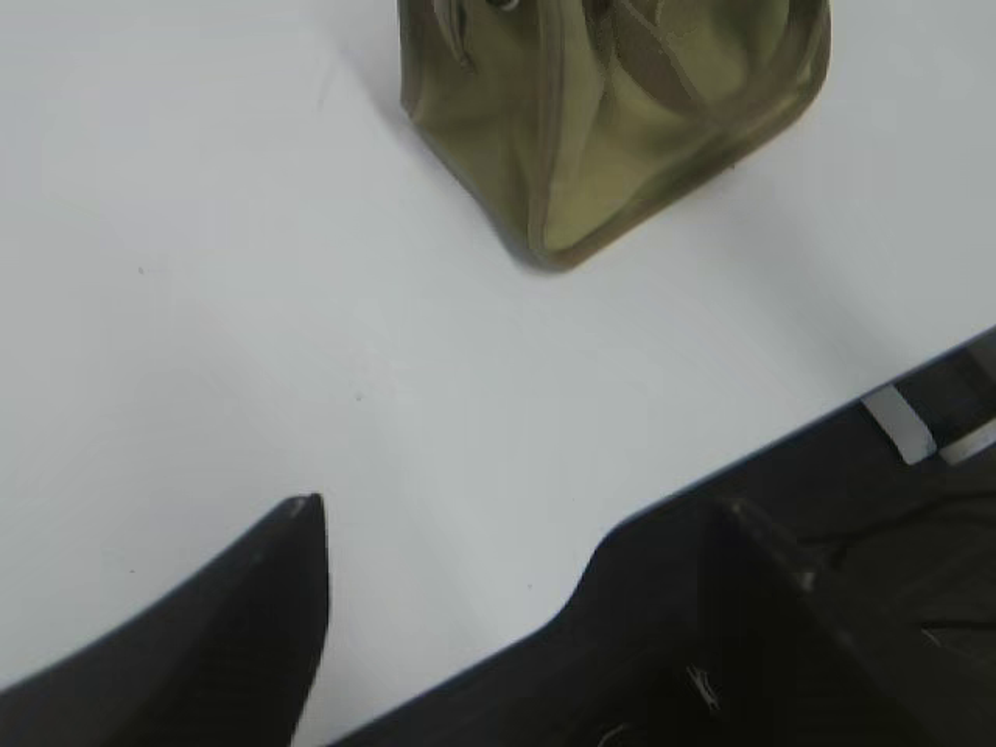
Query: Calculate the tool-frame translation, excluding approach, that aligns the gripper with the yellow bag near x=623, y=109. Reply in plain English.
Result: The sideways and vertical offset from the gripper's axis to the yellow bag near x=623, y=109 is 0.054 m right and 0.048 m up.
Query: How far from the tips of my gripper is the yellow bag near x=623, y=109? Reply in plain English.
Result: Right now, the yellow bag is 0.280 m from the gripper tips.
